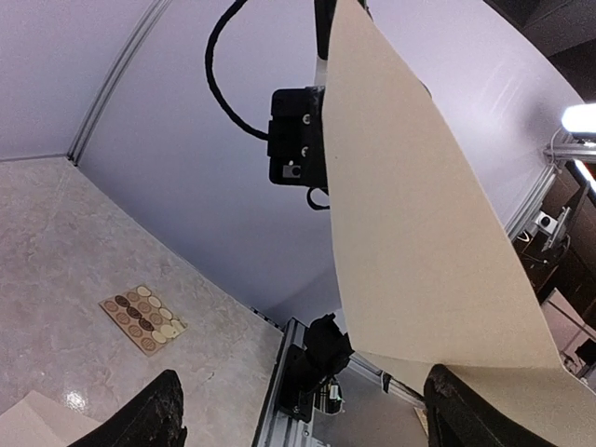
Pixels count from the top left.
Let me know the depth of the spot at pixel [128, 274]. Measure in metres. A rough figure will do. Around 0.54 m.
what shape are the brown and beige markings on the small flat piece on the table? round, like discs
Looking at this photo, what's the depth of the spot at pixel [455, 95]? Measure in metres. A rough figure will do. I'd estimate 0.64 m.
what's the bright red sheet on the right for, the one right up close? The big sheet-like piece close up on the right is cream, not red, and its purpose isn't clear from the photo.
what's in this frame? A wrist view of a pale mottled tabletop with a flat tan piece covered in brown and beige circles, large cream sheet-like pieces close to the camera, black gripper fingers at the bottom edge, and robot hardware against light panels.
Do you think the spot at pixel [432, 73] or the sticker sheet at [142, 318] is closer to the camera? The sticker sheet at [142, 318] is in front.
